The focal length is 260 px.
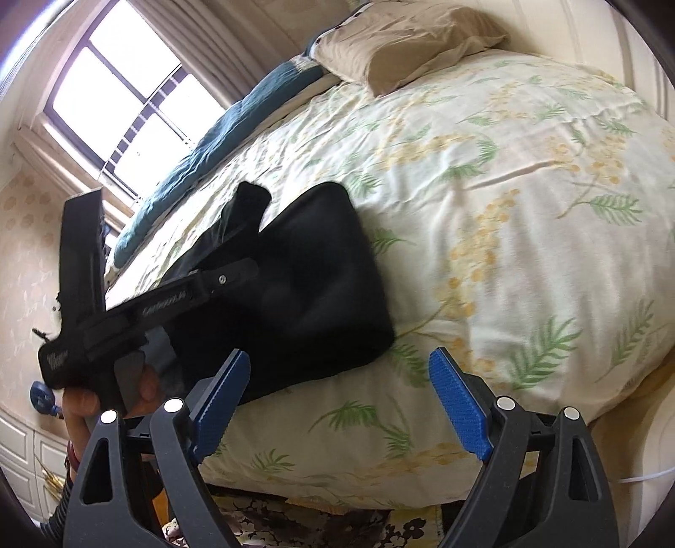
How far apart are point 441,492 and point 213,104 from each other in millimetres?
1914

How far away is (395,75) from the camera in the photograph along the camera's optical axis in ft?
1.206

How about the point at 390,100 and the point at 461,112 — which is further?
the point at 390,100

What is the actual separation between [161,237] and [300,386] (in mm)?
827

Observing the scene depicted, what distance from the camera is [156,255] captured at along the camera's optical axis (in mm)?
637

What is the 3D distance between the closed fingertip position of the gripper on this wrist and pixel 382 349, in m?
0.033

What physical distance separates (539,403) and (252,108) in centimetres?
92.0

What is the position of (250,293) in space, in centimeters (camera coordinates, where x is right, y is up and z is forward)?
(-7.3, -0.8, 20.1)

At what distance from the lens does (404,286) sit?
0.580 feet

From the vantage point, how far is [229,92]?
1.086 meters

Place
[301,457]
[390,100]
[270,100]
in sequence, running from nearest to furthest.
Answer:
[301,457]
[390,100]
[270,100]

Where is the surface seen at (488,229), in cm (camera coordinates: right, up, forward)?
(10.3, 3.8, 15.8)

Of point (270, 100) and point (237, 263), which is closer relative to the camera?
point (237, 263)

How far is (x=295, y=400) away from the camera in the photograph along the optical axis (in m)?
0.182

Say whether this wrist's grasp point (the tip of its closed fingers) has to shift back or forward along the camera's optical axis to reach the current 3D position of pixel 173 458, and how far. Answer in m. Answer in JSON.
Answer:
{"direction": "back", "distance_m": 0.085}

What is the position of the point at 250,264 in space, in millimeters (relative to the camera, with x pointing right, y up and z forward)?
(-68, 15, 189)

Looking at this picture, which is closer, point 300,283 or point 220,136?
point 300,283

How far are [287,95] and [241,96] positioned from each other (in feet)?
2.715

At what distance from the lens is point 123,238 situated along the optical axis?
0.954 m

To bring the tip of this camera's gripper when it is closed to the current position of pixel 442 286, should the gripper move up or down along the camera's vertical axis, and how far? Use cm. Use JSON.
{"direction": "up", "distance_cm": 3.5}

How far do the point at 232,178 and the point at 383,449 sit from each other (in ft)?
2.093

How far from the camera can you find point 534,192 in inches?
5.70

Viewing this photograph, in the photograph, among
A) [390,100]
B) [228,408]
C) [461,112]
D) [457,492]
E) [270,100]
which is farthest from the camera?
[270,100]

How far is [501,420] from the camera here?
0.061 m

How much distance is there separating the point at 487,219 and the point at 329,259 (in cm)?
11.9

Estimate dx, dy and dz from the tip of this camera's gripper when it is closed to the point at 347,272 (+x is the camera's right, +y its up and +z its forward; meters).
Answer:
(0.003, 0.044, 0.040)

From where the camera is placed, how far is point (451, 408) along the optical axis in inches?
3.36
